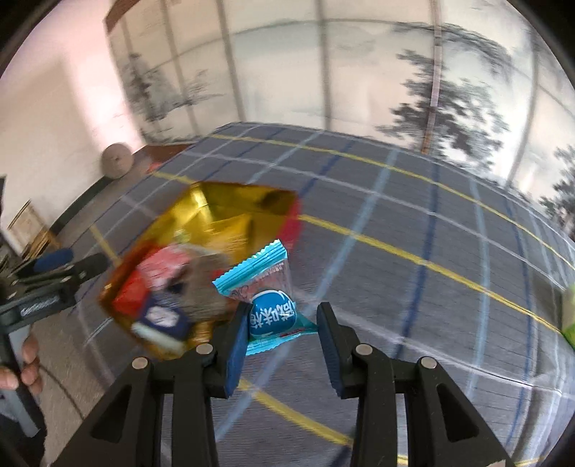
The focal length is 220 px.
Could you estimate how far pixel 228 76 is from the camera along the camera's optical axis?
916 mm

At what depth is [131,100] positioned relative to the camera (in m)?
1.347

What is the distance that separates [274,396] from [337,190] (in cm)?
30.3

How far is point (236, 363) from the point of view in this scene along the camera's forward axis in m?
0.079

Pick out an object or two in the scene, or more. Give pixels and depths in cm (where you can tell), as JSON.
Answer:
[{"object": "blue candy packet", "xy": [268, 298], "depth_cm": 10.7}, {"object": "green packet", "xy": [568, 316]}, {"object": "tin", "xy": [223, 205], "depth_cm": 33.5}]

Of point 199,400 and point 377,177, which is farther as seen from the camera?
point 377,177

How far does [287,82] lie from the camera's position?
85.0 cm

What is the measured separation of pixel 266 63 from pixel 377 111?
23.01 inches

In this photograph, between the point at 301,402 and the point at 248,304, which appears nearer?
the point at 248,304

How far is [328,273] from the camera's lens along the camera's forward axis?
242 mm

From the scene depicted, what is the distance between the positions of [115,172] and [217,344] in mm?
3040

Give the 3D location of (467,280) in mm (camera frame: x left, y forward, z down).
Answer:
(-235, 207, 40)

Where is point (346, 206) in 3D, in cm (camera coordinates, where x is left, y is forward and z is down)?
(-9.3, 31.5, -6.2)

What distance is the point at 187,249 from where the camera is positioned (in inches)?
8.95

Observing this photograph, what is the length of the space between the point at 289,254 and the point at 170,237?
177 millimetres

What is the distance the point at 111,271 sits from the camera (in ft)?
0.914

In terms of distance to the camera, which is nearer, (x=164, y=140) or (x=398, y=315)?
(x=398, y=315)

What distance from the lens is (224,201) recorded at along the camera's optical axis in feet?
1.071
